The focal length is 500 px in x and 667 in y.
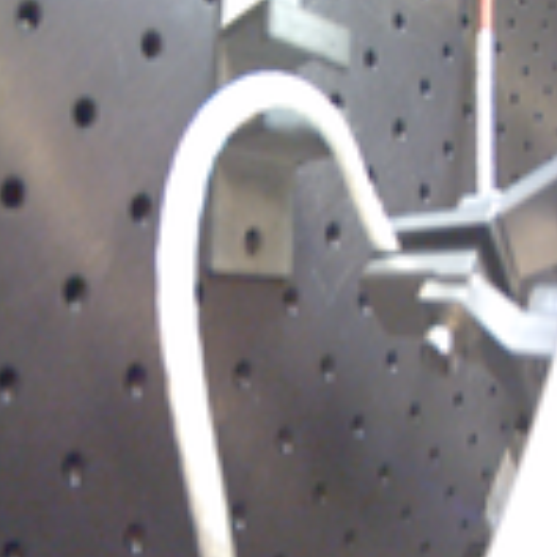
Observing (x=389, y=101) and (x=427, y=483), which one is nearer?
(x=389, y=101)

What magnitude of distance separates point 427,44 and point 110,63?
135mm

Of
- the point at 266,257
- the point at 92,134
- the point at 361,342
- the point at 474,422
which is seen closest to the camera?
the point at 92,134

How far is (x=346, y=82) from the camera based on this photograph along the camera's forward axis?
16.7 centimetres

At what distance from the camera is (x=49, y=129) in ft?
0.357

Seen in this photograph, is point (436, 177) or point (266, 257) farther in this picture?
point (436, 177)

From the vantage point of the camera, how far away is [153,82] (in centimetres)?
12.5

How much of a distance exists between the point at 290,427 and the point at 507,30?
0.205 meters

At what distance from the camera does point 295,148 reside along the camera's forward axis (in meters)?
0.132

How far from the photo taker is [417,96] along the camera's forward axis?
191 mm

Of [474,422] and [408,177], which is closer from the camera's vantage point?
[408,177]

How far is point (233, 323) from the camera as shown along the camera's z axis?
5.60 inches

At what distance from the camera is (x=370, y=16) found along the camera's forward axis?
174 mm

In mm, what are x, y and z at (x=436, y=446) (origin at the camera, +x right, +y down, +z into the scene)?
(70, 56, 207)

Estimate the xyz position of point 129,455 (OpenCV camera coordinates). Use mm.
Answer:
(-39, 35, 123)

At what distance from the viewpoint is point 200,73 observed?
133mm

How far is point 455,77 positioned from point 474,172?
35mm

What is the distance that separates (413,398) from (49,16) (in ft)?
0.541

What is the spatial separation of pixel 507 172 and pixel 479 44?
5.6 cm

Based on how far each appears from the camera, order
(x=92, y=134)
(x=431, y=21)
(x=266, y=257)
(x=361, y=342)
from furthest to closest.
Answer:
1. (x=431, y=21)
2. (x=361, y=342)
3. (x=266, y=257)
4. (x=92, y=134)

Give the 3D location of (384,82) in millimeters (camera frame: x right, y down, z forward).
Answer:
(40, -55, 179)

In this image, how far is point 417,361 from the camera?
0.640ft

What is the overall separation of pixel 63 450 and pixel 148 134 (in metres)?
0.065
